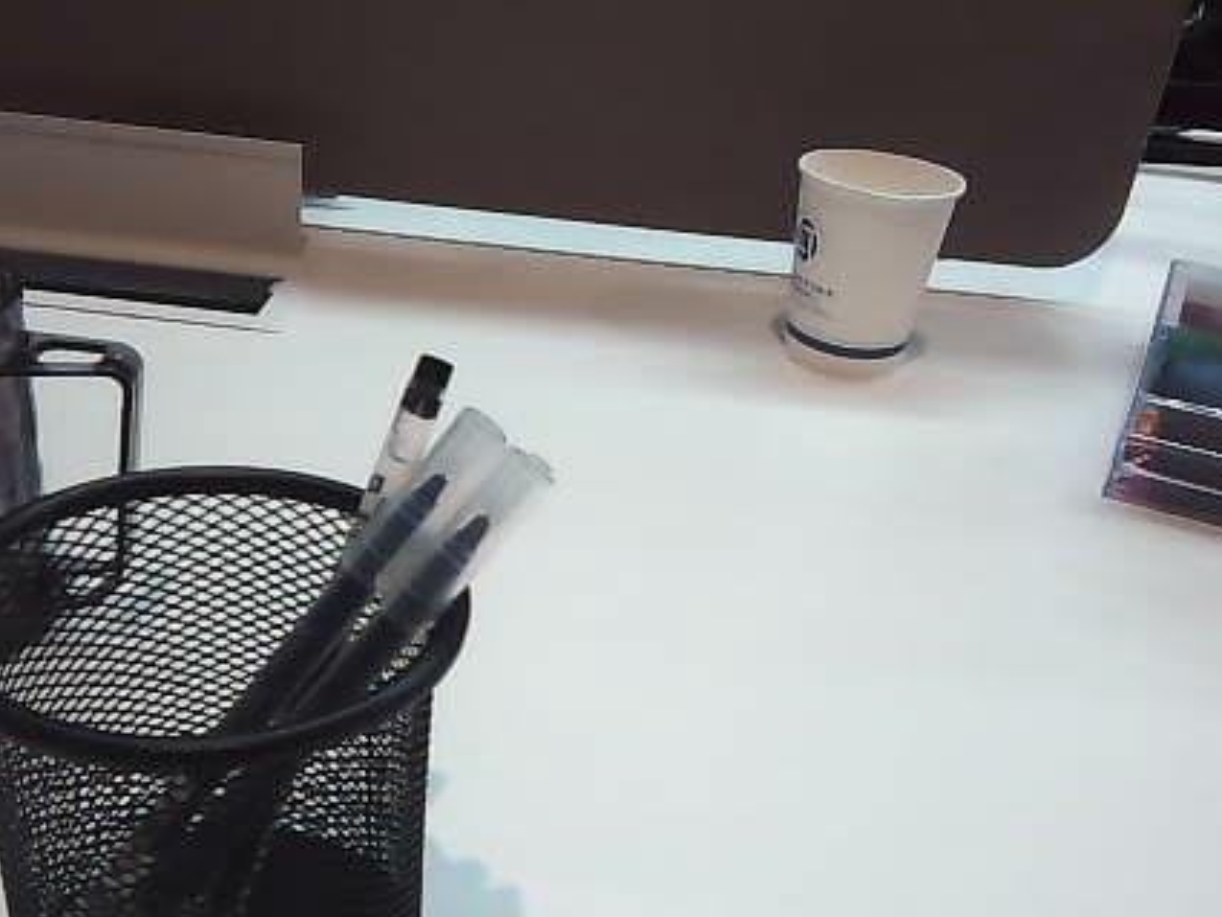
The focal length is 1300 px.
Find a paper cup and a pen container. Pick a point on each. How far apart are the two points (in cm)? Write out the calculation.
Paper cup: at (872, 208), depth: about 55.2 cm
Pen container: at (214, 889), depth: about 21.5 cm
Gap across the image: about 28.2 cm
Depth gap = 55.2 - 21.5 = 33.7 cm
Total distance = sqrt(gap across the image^2 + depth gap^2) = sqrt(28.2^2 + 33.7^2) = 43.9 cm
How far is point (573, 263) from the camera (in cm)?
70.4
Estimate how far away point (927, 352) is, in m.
0.637
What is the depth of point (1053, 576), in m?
0.460
